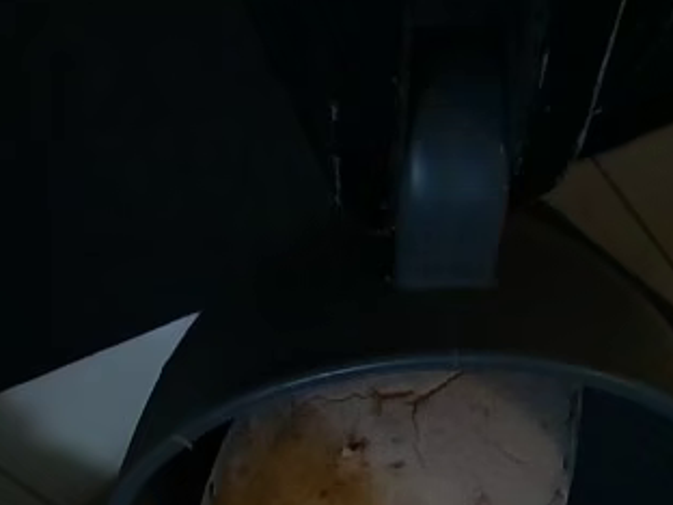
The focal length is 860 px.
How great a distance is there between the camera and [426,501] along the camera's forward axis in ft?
0.351

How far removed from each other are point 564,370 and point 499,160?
24 millimetres

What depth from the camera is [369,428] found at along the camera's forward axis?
106 mm

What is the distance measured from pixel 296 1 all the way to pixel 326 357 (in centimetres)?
3.4

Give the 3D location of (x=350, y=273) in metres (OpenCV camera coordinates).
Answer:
(0.002, 0.003, 0.098)

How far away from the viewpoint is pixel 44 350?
0.711 m

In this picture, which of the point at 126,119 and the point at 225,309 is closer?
the point at 225,309

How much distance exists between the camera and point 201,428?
9.5cm

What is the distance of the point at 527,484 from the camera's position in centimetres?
11.7

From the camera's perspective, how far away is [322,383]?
8.5 centimetres

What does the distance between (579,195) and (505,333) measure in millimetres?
700

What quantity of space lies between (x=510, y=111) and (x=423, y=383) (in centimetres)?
4.3

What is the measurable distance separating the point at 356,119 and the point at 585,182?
2.324 ft

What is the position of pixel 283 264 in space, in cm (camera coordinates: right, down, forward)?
(-0.7, 0.2, 11.1)

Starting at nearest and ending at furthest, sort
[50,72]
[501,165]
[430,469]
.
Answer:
[501,165] → [430,469] → [50,72]

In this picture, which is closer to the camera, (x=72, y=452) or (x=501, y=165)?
(x=501, y=165)

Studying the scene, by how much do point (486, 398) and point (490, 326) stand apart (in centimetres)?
2.9

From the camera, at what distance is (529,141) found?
8.0 cm

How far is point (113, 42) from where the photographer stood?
63.7 centimetres

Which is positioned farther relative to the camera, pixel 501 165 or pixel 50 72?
pixel 50 72

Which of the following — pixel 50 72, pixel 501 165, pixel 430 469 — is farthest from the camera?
pixel 50 72

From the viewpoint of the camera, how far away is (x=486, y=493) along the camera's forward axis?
11.2cm

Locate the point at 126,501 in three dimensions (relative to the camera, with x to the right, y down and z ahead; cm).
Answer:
(-2.7, 3.2, 10.7)
